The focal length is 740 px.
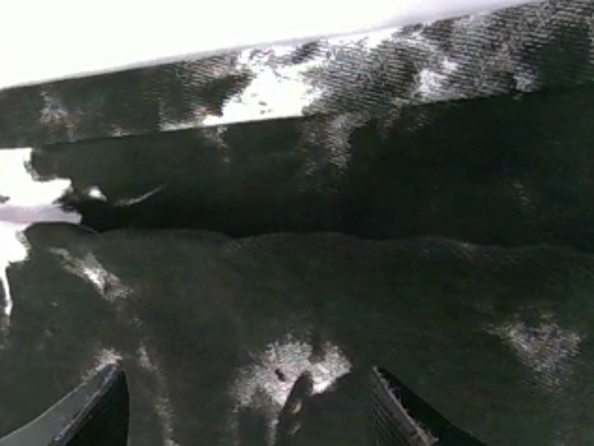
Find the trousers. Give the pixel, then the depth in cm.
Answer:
(403, 222), 17.6 cm

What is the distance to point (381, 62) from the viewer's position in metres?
0.166

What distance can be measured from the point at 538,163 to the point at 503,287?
0.029 meters

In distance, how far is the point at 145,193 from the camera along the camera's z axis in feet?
0.666

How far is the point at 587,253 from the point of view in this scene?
143mm

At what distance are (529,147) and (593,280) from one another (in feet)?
0.107

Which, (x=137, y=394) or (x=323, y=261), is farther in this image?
(x=137, y=394)

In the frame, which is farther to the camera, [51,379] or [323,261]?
[51,379]

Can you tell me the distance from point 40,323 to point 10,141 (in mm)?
56

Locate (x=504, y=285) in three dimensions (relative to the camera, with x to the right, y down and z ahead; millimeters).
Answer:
(42, 13, 150)

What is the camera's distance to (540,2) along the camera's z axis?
0.153 metres

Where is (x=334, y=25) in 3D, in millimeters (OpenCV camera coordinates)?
(8, -45, 174)

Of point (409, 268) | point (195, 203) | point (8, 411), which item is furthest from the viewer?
point (8, 411)

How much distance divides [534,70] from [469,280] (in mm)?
44

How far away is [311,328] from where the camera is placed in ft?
0.579

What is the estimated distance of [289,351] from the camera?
0.182 metres

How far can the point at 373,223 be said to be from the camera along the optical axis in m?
0.179

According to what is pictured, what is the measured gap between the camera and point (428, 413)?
11.8 cm
